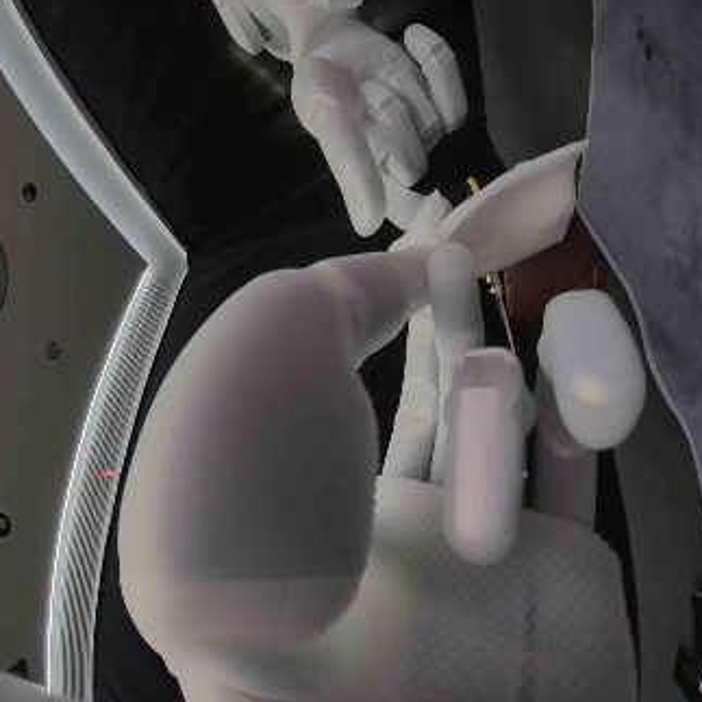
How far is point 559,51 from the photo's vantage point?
0.618ft

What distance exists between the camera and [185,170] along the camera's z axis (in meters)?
1.202

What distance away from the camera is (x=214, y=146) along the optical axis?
1.120m

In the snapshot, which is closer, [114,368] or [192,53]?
[192,53]

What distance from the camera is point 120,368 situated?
119.8cm

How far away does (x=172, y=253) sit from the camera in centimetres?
146.8

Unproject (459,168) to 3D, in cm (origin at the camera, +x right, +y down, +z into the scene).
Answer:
(40.4, -55.2, 97.0)

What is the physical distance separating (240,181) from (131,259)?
0.679 metres

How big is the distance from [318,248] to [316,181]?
29.3 cm

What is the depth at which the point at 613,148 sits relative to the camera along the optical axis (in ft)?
0.519

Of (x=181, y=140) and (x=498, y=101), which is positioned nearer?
(x=498, y=101)

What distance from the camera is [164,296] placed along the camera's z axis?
1.421 metres

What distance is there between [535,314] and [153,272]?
5.619 ft

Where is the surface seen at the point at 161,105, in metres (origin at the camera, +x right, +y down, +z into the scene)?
(-0.856, -0.858, 0.972)

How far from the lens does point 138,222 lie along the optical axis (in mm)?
1272

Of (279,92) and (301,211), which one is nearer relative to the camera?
(279,92)

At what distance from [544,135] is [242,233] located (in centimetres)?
136.7
